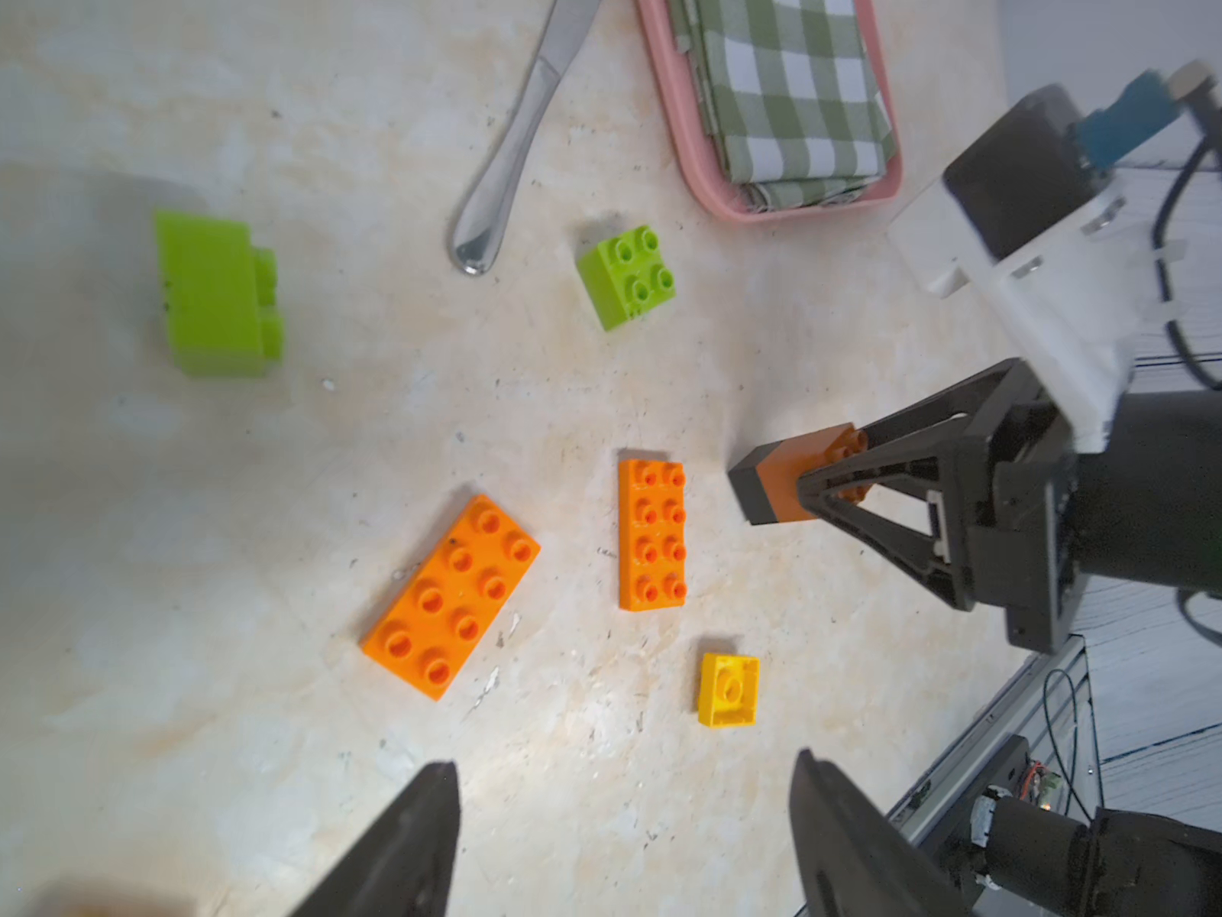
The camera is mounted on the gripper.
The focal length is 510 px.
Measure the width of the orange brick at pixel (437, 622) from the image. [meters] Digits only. 0.03
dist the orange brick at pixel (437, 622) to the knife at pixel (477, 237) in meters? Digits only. 0.14
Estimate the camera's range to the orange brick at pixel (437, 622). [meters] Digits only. 0.18
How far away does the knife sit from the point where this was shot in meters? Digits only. 0.20
